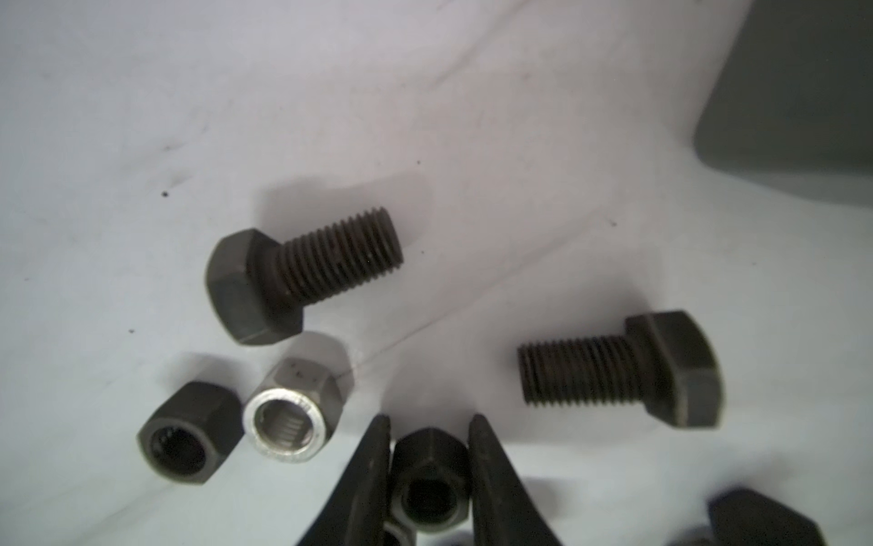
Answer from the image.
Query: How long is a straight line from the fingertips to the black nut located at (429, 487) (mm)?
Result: 12 millimeters
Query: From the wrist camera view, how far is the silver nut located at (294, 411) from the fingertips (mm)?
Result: 41 millimeters
